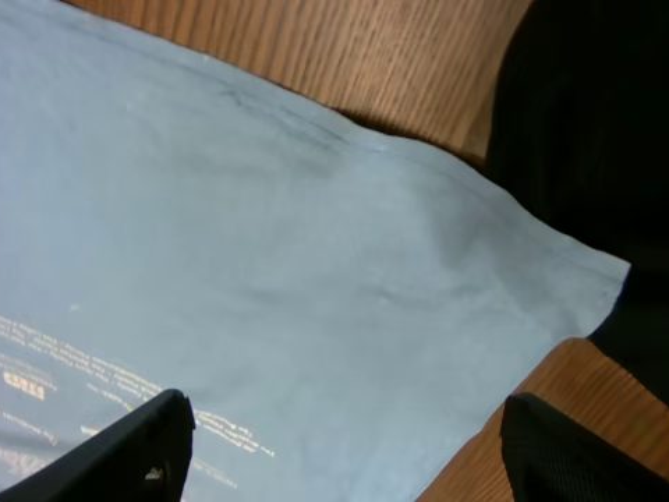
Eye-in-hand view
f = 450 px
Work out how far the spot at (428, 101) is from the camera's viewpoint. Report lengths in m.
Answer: Approximately 0.195 meters
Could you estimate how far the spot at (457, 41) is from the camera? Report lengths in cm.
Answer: Approximately 18.1 centimeters
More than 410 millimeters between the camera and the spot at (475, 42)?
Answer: No
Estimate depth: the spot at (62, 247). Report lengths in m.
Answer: Approximately 0.308 meters
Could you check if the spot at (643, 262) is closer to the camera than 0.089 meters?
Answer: No
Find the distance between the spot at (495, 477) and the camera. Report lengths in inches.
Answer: Approximately 11.2 inches
